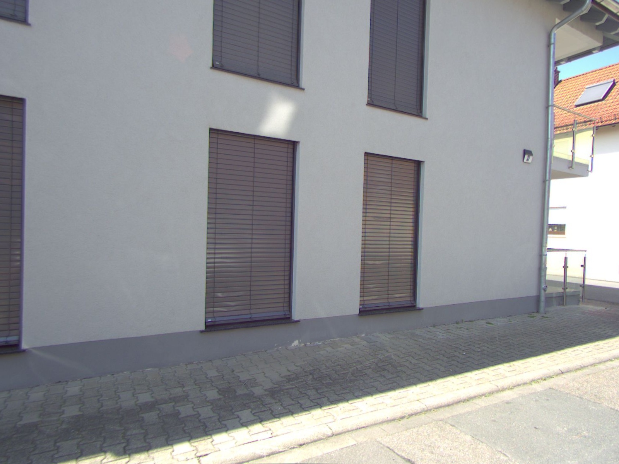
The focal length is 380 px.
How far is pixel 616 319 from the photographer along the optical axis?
23.5 ft

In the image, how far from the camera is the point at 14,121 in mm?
3409

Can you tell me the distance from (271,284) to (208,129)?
6.46 feet

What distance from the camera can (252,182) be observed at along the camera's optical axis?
4.67 m

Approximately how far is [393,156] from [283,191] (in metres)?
1.92

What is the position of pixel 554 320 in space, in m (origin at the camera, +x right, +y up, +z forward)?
(4.35, -1.51, 6.89)

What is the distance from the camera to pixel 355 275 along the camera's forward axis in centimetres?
540

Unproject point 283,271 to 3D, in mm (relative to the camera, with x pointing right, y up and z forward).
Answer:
(-335, -488, 4917)

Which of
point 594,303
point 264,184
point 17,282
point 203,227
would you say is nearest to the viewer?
point 17,282

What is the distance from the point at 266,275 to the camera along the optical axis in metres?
4.79

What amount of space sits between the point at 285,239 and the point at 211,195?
43.5 inches

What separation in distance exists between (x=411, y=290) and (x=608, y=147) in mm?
16153

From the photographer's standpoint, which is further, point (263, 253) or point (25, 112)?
point (263, 253)

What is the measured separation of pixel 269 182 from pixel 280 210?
37 centimetres

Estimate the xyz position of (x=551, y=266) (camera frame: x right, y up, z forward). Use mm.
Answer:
(11638, -1599, 18741)

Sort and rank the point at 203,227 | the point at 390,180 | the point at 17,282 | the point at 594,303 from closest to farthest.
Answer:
the point at 17,282, the point at 203,227, the point at 390,180, the point at 594,303

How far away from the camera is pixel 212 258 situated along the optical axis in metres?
4.44

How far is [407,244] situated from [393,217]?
0.50 metres

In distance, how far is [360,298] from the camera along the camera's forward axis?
5534 millimetres

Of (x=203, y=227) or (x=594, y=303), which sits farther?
(x=594, y=303)

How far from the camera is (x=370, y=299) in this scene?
5.62m

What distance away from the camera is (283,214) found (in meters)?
4.93

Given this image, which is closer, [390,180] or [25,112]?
[25,112]
